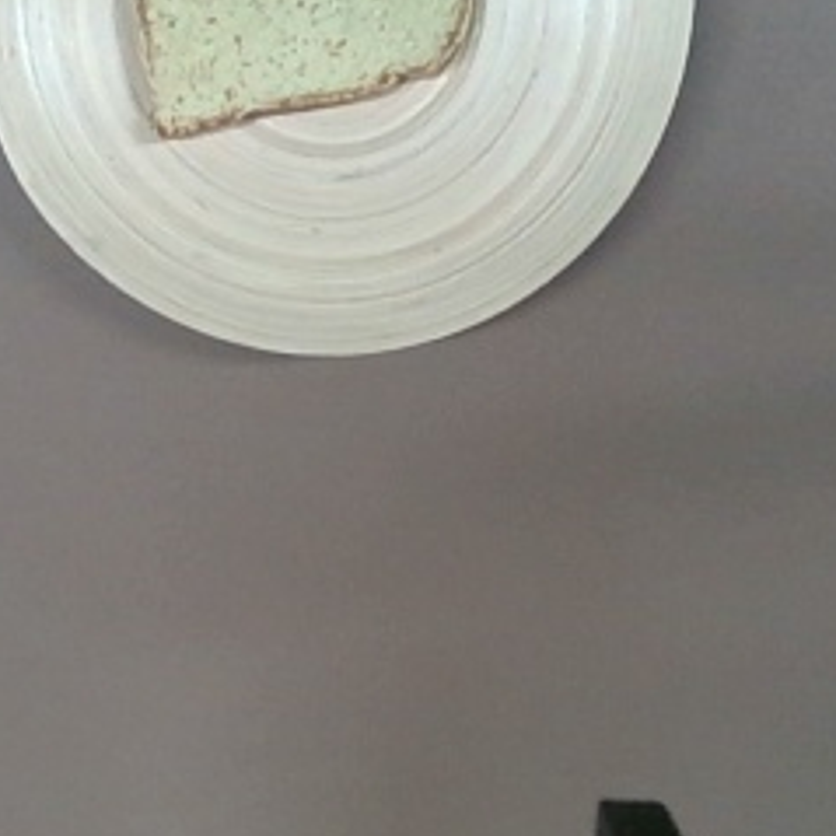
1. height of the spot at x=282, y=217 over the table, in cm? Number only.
2
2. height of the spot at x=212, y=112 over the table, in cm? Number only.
3
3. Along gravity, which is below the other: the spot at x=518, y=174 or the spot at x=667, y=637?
spot at x=667, y=637
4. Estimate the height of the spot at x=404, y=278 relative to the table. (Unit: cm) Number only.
3
